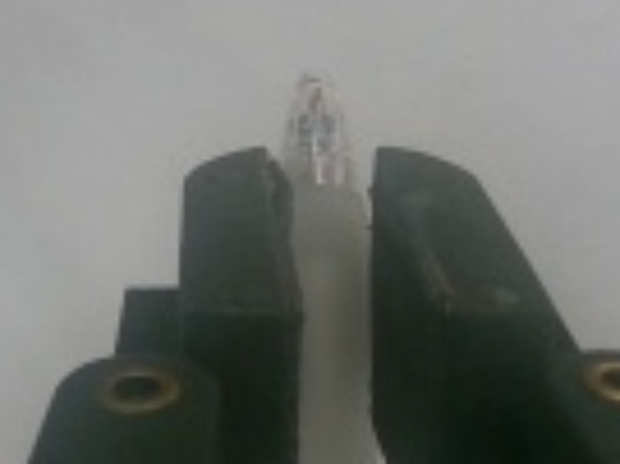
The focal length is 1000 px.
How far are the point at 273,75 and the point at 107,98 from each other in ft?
0.12

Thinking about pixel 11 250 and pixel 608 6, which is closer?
pixel 11 250

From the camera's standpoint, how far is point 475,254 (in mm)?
87

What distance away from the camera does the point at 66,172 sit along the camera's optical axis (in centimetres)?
20.2

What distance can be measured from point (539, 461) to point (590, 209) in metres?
0.14

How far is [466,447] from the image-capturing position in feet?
0.26

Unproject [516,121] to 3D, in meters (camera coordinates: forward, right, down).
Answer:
(0.213, 0.043, -0.023)

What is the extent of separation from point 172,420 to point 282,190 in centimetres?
3.7

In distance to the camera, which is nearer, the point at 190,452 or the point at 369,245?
the point at 190,452

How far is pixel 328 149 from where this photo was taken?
10.4 centimetres

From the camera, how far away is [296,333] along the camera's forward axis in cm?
7.9

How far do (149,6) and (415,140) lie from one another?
7.1 centimetres

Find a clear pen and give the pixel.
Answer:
[328,383]

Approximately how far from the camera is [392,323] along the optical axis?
0.09m

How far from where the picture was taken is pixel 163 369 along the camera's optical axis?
0.07 meters

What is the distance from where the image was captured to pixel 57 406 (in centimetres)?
7.1

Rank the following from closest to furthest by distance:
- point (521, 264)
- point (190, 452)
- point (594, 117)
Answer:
point (190, 452), point (521, 264), point (594, 117)

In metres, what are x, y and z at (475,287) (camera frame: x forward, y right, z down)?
(0.082, 0.013, 0.004)
